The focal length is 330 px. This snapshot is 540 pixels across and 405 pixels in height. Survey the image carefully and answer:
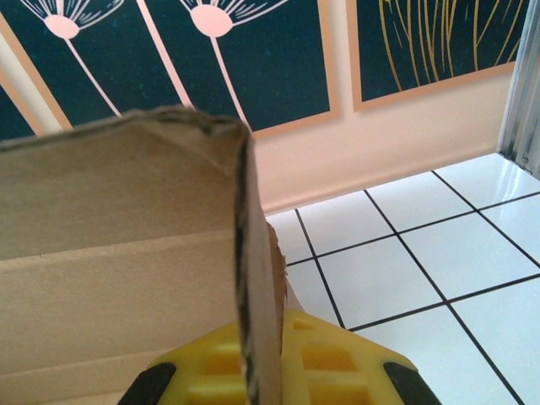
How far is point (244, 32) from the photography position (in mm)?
362

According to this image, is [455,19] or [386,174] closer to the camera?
[455,19]

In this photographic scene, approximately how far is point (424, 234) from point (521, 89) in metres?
0.254

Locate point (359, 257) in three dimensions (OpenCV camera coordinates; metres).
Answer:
(0.101, 0.058, 0.375)

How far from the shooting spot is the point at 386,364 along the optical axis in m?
0.062

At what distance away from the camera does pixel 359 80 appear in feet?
1.354

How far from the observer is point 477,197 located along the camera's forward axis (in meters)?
0.410

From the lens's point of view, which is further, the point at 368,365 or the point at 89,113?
the point at 89,113

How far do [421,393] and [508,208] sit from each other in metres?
0.417

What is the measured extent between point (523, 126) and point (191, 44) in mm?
457

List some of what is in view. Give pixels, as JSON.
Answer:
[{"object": "long box wall", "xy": [110, 253]}]

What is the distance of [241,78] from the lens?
390 mm

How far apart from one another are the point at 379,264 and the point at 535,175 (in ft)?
0.817

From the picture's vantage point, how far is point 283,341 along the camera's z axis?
0.071 meters

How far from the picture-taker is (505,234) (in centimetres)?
35.7

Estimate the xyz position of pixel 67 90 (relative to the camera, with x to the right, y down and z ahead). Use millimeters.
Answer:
(-225, -128, 367)

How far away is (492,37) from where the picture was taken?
40.9cm

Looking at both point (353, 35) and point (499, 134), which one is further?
point (499, 134)
